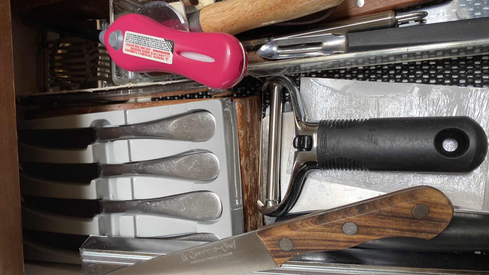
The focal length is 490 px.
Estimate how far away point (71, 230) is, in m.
0.364
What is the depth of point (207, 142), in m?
0.331
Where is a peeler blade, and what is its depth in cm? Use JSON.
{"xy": [303, 46], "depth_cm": 31.1}
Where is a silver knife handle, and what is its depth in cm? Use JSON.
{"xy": [172, 205], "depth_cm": 34.4}
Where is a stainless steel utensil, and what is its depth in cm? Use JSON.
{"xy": [154, 168], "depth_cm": 34.8}
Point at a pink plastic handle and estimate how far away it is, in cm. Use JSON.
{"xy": [185, 55], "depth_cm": 30.2}
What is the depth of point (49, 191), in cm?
37.4
